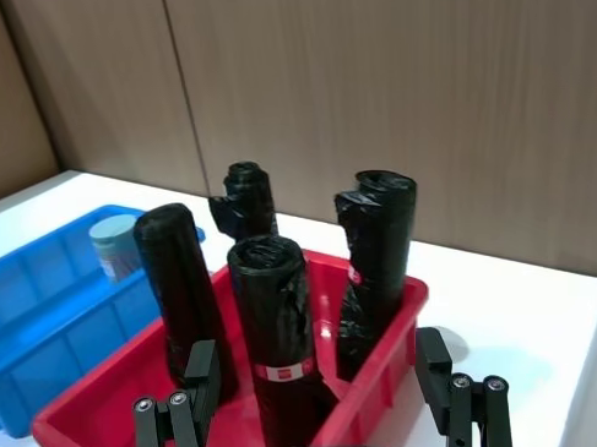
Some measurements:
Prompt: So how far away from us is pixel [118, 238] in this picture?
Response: 49.3 centimeters

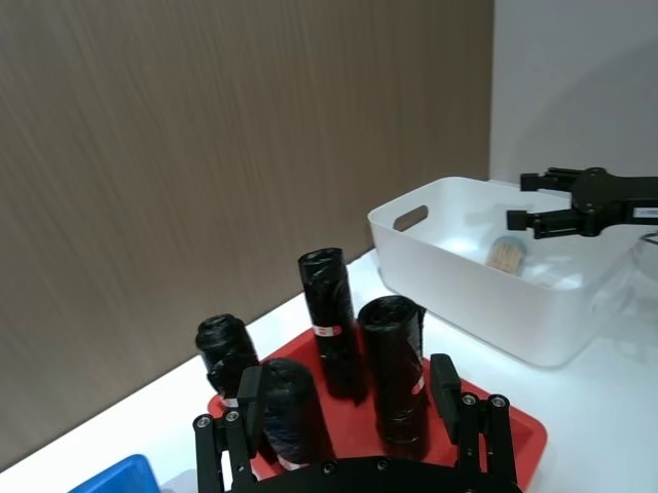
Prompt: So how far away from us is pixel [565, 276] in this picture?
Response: 56.3 centimeters

